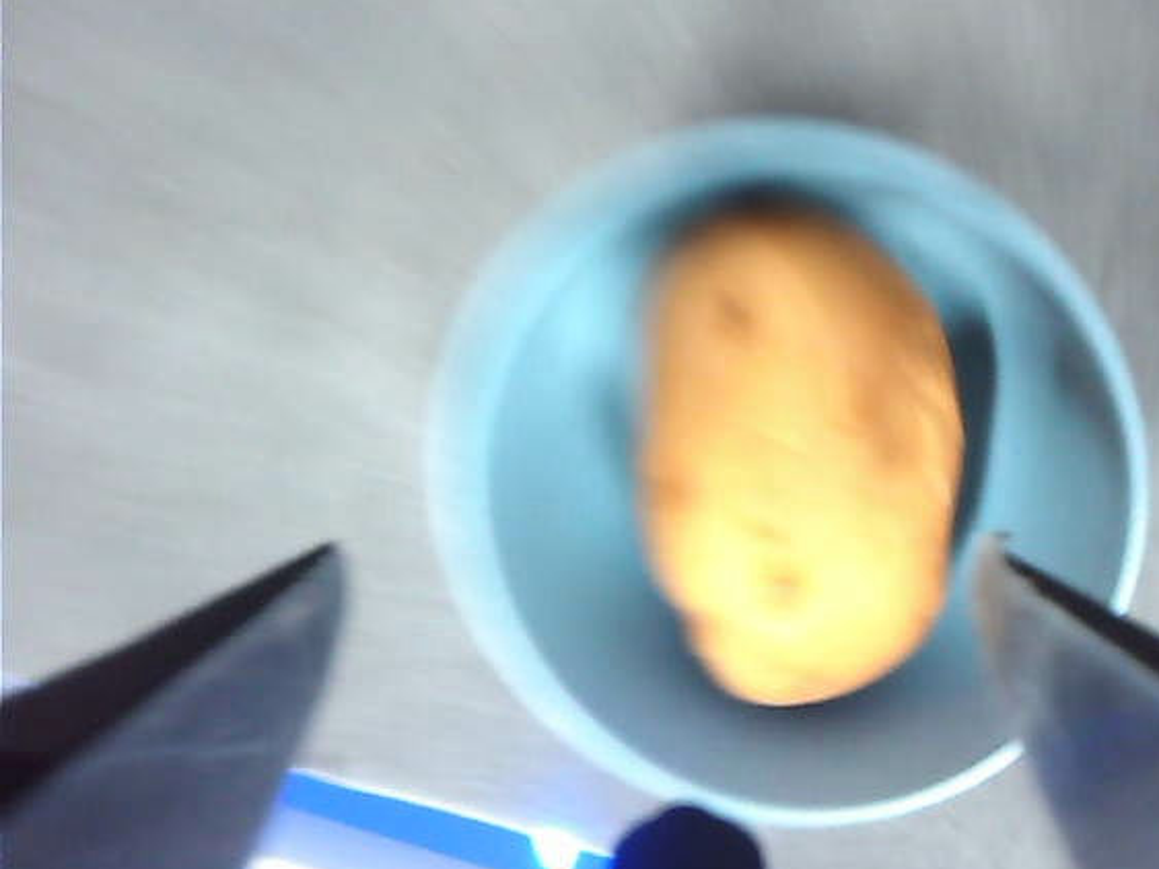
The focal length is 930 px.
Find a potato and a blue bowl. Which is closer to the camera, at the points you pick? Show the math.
Potato: at (803, 414), depth: about 15.5 cm
Blue bowl: at (538, 388), depth: about 18.9 cm
Compare the depths: 15.5 < 18.9
Closer: potato
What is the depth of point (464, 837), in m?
0.25
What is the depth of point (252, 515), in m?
0.25
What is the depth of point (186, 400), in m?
0.24
